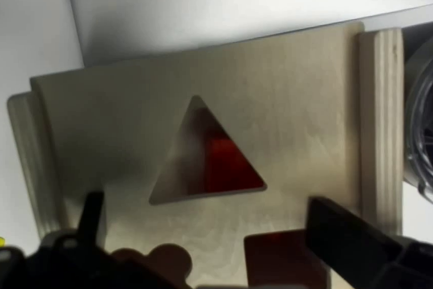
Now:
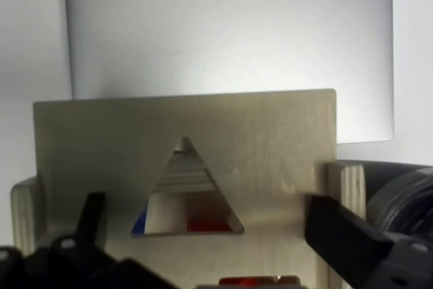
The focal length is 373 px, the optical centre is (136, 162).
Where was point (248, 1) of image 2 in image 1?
out of view
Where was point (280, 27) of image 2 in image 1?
out of view
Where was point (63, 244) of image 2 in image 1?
on the gripper
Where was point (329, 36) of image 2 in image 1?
out of view
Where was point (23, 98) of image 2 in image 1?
[19, 12]
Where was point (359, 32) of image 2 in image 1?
out of view
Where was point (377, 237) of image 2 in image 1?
on the gripper
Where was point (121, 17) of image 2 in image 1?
out of view
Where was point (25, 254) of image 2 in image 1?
on the gripper
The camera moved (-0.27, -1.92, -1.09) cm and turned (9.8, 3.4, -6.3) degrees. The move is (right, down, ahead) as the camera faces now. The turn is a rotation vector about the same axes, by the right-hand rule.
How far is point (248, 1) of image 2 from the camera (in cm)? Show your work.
Match in image 1: out of view, so can't triangulate
Depth ≈ 25.7 cm
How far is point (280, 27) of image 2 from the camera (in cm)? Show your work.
Match in image 1: out of view, so can't triangulate
Depth ≈ 25.9 cm
